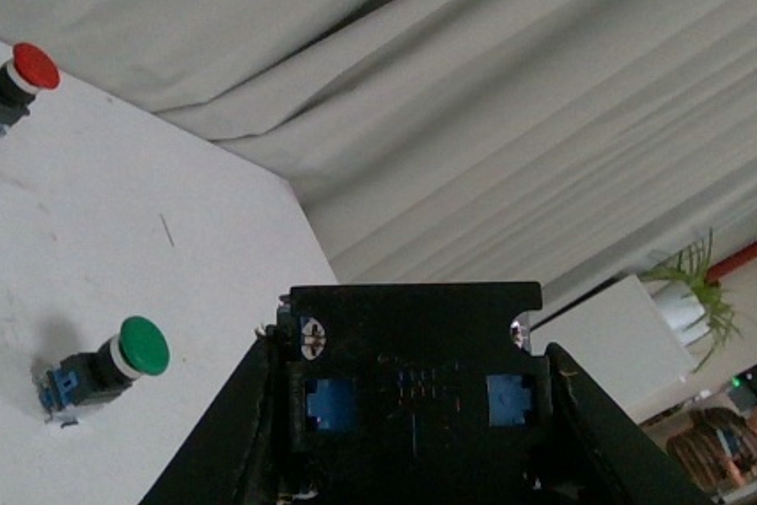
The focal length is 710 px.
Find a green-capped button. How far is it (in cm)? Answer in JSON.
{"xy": [144, 348], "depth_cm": 41.6}
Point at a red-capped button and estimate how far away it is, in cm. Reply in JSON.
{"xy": [38, 69], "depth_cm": 48.3}
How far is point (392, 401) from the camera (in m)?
0.084
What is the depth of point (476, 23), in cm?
80.9
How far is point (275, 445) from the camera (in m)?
0.083
